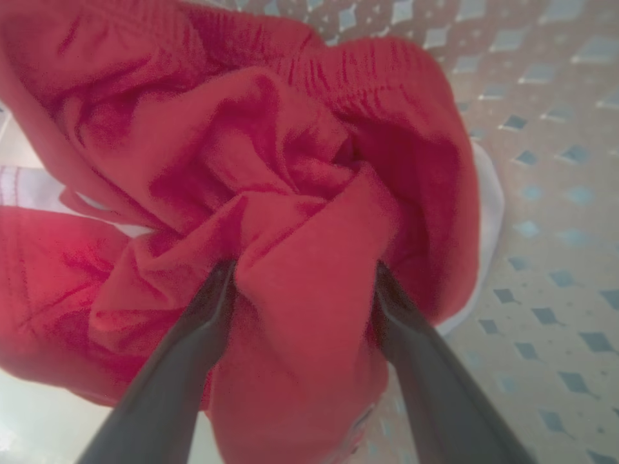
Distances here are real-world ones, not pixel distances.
The vector from the point at x=88, y=419 to the point at x=4, y=415 has a length of 0.04 m.
The distance between the lens and the point at x=31, y=390 is 0.15 m.
The point at x=4, y=415 is at a depth of 0.15 m.
